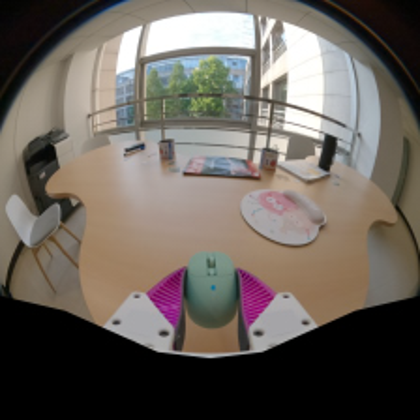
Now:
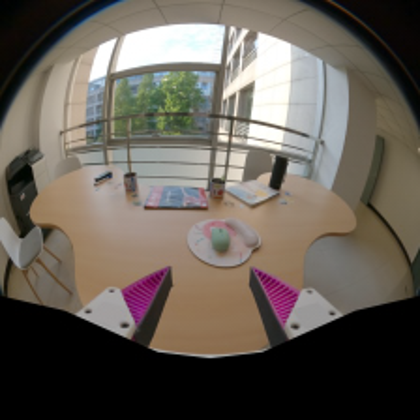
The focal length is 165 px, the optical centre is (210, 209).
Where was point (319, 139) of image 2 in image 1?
[356, 131]
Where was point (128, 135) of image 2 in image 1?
[162, 117]
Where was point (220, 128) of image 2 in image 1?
[259, 111]
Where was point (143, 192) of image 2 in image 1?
[181, 161]
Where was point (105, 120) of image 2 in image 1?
[137, 101]
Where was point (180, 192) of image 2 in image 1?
[226, 162]
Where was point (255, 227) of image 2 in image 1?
[316, 204]
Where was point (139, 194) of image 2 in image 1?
[177, 162]
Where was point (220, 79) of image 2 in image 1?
[256, 64]
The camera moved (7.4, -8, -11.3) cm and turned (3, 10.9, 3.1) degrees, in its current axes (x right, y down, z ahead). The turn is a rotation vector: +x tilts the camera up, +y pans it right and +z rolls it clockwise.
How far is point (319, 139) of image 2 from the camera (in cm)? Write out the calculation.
In image 1: (356, 131)
Lens distortion: too large to triangulate
Depth by eye ≈ 182.7 cm
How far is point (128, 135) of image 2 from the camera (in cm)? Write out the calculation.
In image 1: (162, 117)
Lens distortion: too large to triangulate
Depth by eye ≈ 178.0 cm
